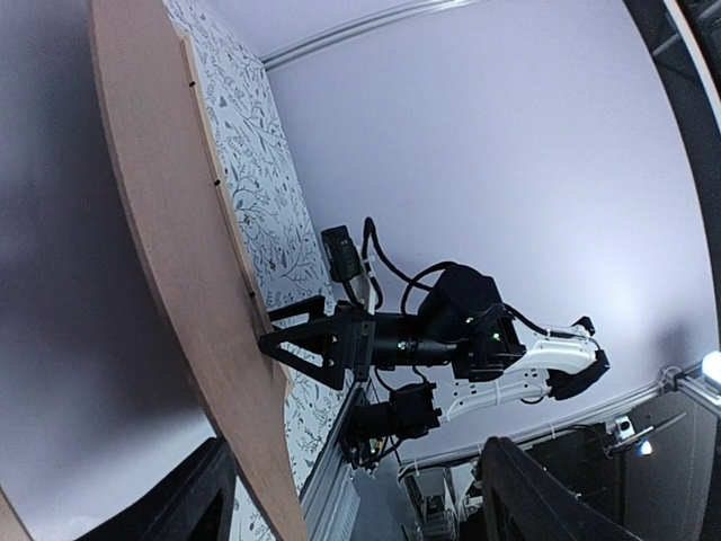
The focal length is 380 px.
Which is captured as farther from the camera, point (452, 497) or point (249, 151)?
point (452, 497)

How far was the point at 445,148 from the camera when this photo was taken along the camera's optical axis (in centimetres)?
78.0

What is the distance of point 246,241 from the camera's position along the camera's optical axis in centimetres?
46.3

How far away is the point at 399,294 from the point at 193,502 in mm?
766

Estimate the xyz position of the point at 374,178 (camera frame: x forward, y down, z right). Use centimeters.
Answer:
(80.8, -18.6, 3.7)

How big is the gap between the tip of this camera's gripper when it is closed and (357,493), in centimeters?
54.3

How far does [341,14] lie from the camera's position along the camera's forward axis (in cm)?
71.2

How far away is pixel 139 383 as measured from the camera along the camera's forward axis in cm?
21.2

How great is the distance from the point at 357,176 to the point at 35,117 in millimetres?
690

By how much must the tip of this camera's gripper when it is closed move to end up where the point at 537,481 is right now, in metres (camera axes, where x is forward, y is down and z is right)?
(-0.027, -0.006, 0.038)

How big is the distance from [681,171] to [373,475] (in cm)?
97.8

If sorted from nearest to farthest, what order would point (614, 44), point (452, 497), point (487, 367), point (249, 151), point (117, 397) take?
point (117, 397) < point (487, 367) < point (249, 151) < point (614, 44) < point (452, 497)

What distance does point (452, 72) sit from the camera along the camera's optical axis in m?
0.761

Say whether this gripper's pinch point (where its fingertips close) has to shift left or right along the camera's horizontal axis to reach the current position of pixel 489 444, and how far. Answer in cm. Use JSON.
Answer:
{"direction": "right", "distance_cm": 3.5}

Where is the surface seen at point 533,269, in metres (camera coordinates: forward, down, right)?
(0.776, 0.010, 0.383)

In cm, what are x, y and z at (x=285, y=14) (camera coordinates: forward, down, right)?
(64.2, -49.8, -14.2)

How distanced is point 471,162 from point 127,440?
0.772 meters

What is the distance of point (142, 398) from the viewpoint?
21.1 centimetres

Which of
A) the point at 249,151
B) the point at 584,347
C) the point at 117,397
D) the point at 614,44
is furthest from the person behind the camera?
the point at 614,44

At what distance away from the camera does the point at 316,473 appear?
0.432 metres

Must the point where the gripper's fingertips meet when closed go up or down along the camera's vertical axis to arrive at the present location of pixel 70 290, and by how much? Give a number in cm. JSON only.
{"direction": "up", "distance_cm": 3.8}

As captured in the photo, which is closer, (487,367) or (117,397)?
(117,397)

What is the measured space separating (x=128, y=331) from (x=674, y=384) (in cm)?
103.0

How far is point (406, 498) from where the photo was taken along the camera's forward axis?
81.4cm

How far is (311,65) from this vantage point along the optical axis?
810 millimetres

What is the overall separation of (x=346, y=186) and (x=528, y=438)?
2.361 feet

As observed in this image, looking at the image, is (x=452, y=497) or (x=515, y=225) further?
(x=452, y=497)
